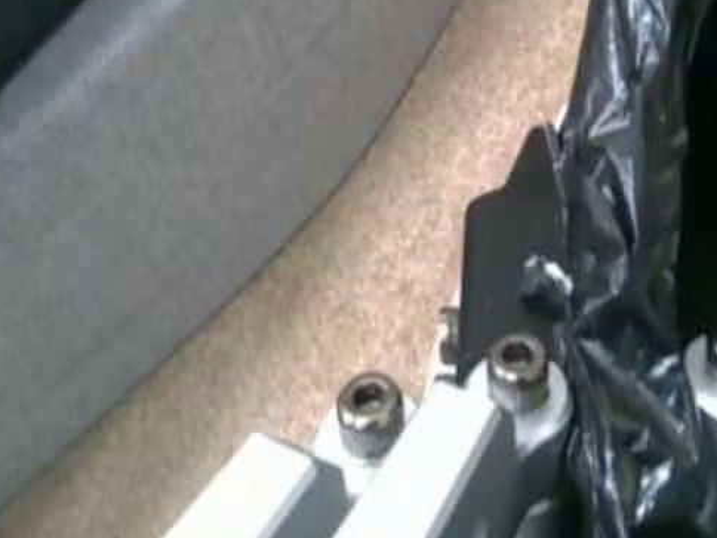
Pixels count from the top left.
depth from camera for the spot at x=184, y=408 Approx. 46.8 centimeters.
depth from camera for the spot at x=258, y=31 Approx. 40.9 centimeters.
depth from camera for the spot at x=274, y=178 Approx. 45.6 centimeters.
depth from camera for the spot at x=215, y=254 Approx. 45.6 centimeters.
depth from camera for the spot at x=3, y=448 Approx. 45.3 centimeters.
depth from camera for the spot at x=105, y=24 Approx. 37.6 centimeters.
